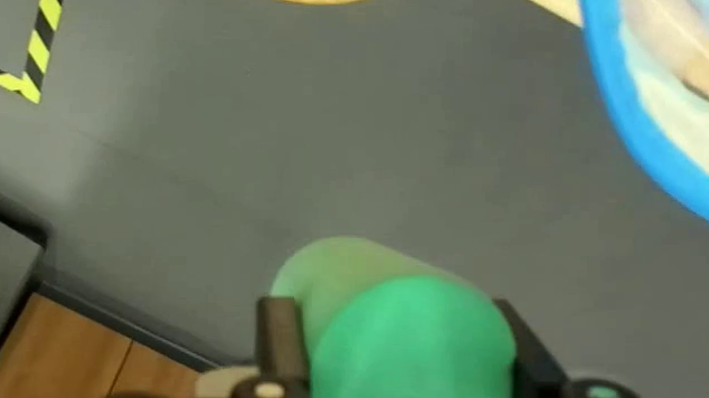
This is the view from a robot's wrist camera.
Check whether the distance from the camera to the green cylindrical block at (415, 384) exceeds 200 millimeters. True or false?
false
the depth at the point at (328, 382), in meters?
about 0.144 meters
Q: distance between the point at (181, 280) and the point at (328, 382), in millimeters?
about 2175 millimeters
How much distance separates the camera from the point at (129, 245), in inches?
about 86.6 inches
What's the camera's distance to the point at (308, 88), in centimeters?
about 174.5 centimeters
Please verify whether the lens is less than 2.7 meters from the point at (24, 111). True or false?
true
